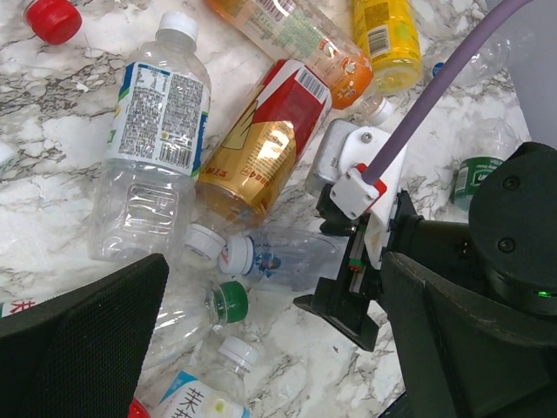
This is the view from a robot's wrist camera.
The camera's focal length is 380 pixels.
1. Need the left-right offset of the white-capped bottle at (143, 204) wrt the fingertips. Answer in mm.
left 89
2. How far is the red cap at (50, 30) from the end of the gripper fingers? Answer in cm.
23.5
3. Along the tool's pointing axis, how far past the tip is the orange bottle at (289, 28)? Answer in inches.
10.3
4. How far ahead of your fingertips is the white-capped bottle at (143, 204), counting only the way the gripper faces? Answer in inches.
3.2
